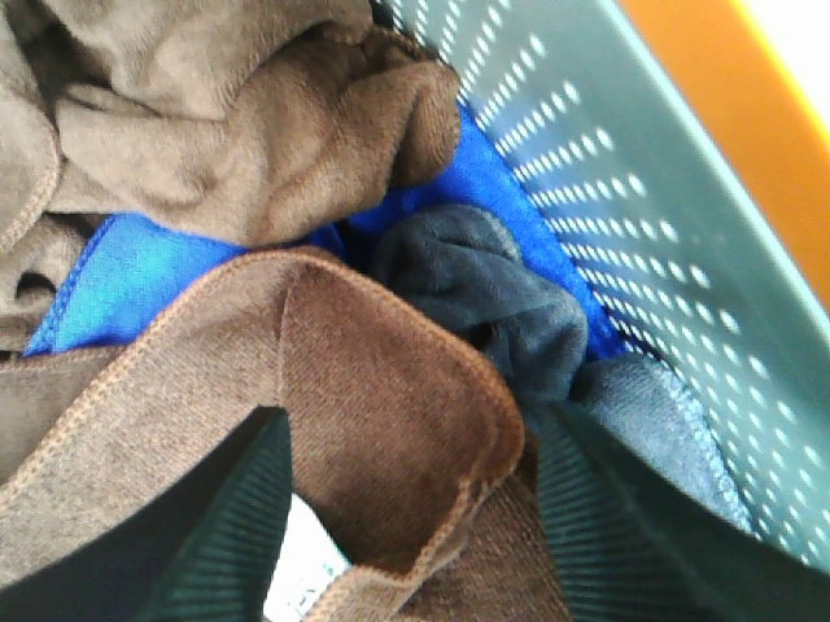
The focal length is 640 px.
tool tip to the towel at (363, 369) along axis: 1.8 inches
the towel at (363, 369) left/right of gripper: Left
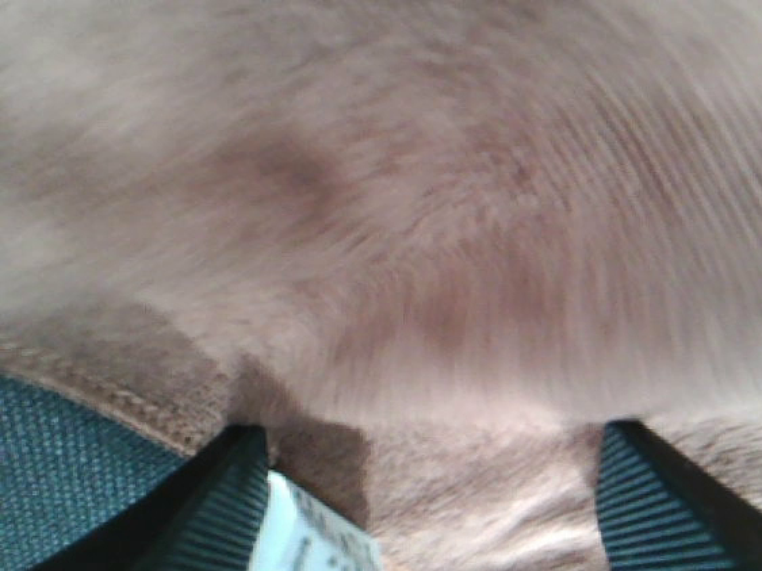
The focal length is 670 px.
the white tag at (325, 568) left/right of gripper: Left
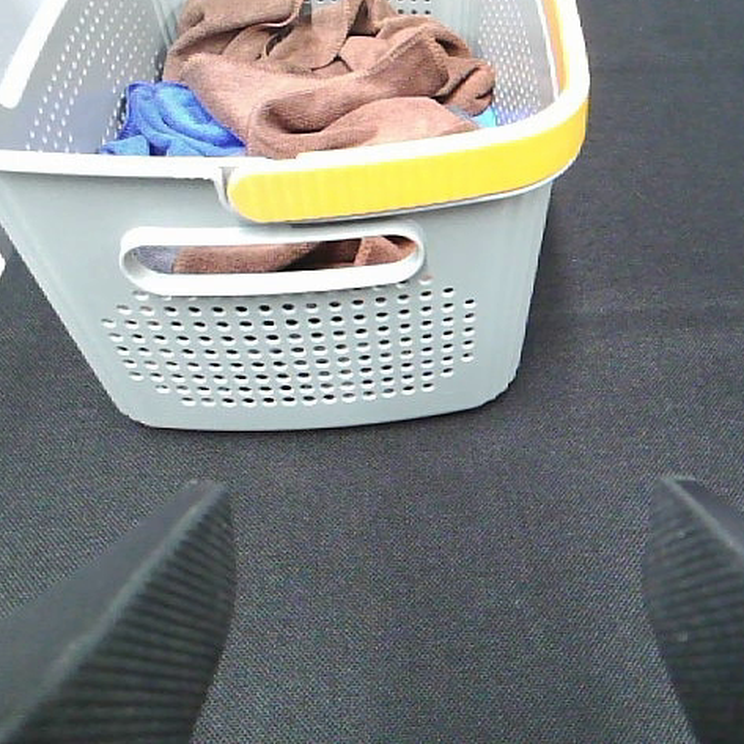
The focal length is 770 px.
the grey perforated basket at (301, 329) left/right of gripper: Left
